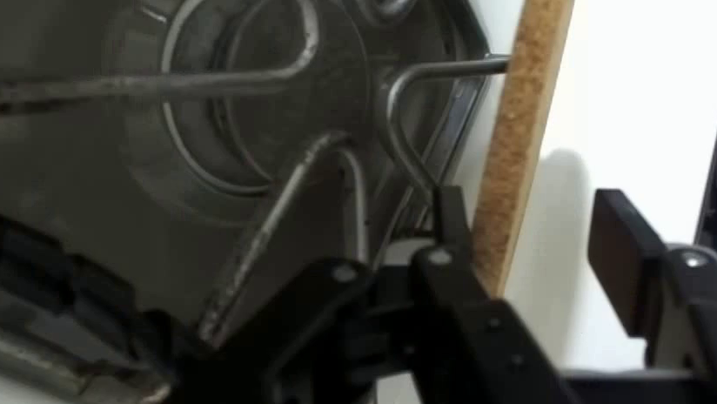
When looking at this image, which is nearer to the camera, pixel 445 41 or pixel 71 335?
pixel 71 335

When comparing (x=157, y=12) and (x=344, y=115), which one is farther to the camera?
(x=344, y=115)

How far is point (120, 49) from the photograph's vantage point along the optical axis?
0.591 ft

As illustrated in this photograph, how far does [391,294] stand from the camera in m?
0.122

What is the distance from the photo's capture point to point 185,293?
21.1 centimetres

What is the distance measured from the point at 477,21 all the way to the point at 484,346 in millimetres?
247

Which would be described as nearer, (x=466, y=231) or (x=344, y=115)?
(x=466, y=231)

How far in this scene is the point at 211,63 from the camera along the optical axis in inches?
7.94

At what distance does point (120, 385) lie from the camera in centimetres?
18.7

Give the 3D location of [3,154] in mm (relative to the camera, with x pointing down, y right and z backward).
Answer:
(-12, -86, -163)

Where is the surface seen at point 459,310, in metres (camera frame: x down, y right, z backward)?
(0.017, 0.016, -0.100)

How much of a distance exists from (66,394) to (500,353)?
133 millimetres

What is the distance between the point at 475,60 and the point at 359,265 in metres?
0.220

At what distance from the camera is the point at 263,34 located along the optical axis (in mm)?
215

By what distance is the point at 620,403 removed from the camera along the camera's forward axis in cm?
8.8

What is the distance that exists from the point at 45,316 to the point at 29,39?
0.069 m

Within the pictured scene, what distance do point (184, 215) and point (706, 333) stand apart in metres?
0.155

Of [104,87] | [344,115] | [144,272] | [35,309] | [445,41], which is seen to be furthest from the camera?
[445,41]

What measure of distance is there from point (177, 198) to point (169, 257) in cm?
1.8

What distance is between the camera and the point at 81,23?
6.73 inches

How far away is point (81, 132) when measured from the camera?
17.7cm

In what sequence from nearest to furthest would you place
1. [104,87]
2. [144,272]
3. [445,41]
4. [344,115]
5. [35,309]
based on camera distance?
[104,87], [35,309], [144,272], [344,115], [445,41]

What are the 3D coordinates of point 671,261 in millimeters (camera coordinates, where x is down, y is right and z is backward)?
(12, 61, -122)
